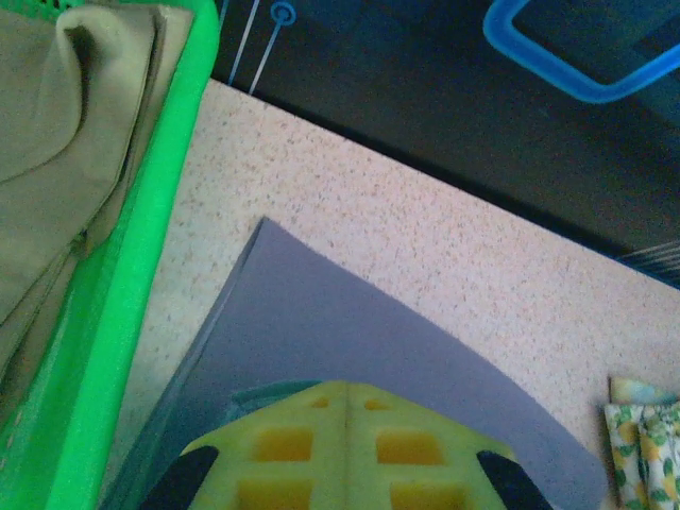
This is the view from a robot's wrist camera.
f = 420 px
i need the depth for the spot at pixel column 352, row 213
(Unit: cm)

36.3 centimetres

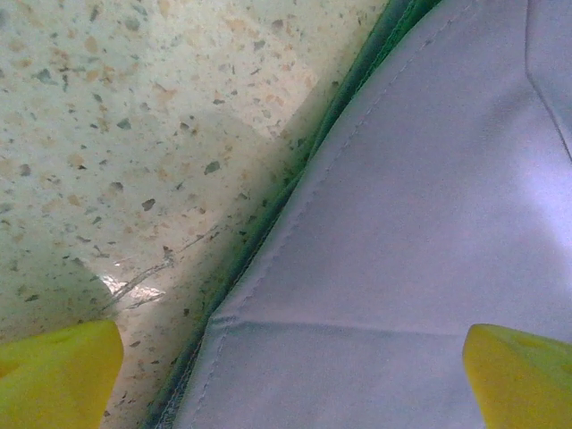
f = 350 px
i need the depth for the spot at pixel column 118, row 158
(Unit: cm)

8.1 centimetres

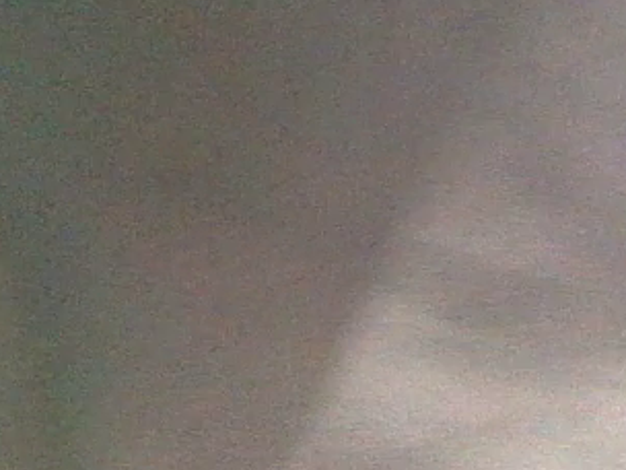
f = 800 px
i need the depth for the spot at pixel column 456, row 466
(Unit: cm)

15.8 centimetres

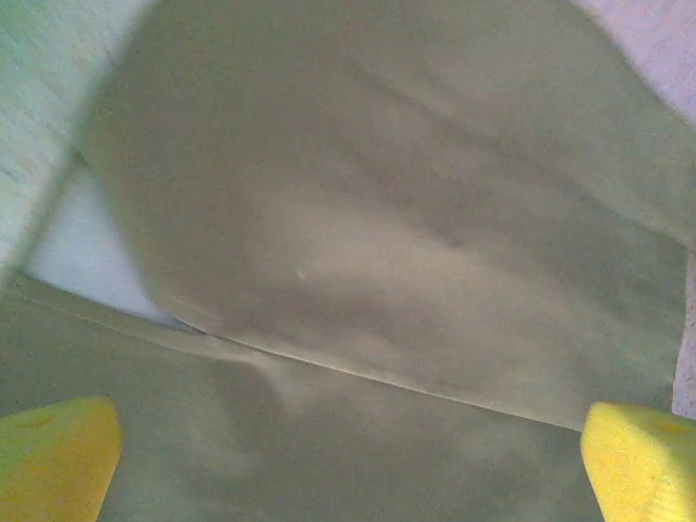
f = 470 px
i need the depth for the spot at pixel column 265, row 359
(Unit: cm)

22.8 centimetres

